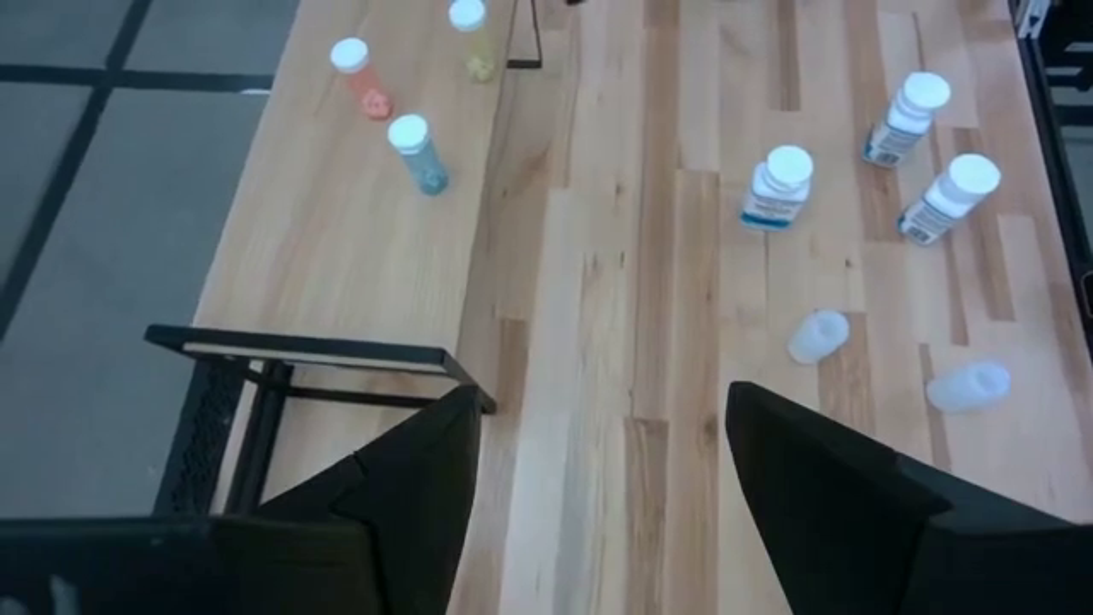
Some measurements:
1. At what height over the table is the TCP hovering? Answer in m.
0.391 m
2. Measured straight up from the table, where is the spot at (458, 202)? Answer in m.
0.147 m
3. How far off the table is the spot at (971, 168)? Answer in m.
0.084 m
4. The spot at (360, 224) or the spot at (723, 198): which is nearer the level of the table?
The spot at (723, 198)
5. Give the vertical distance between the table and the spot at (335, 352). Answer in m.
0.185 m
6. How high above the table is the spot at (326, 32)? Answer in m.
0.148 m
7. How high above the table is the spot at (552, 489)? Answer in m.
0.000 m
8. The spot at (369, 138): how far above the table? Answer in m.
0.147 m
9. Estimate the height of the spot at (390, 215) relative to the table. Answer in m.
0.148 m
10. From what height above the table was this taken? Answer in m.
0.501 m
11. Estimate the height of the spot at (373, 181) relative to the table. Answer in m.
0.148 m
